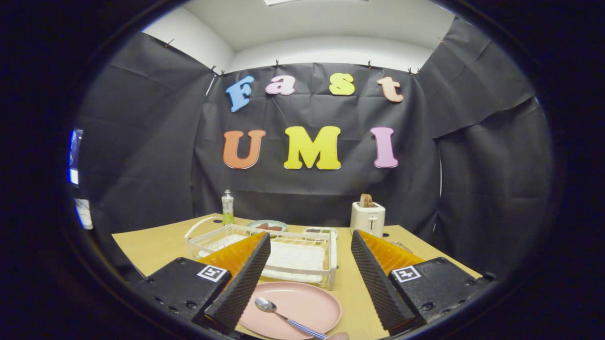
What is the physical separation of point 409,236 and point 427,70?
134.7cm

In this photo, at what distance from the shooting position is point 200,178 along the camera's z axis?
997 mm

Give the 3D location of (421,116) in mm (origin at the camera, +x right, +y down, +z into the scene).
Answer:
(843, -443, 872)

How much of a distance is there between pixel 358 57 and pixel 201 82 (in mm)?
1363

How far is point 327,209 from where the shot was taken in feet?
3.009

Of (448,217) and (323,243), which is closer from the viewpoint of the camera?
(323,243)

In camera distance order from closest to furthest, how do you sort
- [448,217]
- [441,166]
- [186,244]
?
[186,244] < [448,217] < [441,166]

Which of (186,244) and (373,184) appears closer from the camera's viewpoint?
(186,244)

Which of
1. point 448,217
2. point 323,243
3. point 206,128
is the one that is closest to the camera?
point 323,243

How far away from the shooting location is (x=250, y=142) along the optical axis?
1.017 m

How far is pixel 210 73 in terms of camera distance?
3.249 ft

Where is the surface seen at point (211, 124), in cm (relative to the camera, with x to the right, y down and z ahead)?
(-67.3, -38.5, 101.8)

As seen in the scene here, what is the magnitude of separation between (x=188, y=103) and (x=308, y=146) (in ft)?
3.201

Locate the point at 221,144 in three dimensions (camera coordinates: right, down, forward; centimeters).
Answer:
(-57.9, -20.4, 104.3)

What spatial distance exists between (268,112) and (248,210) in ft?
2.470

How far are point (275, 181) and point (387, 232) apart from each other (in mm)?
700

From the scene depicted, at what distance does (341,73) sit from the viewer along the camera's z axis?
3.333 feet

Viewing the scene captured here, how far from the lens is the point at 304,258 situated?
0.432 m

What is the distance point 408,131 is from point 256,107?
3.511ft

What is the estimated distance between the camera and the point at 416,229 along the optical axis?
2.710 feet

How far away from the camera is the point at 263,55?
45.34 inches

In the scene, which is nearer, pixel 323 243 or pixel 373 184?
pixel 323 243

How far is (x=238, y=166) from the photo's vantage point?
100.5 cm
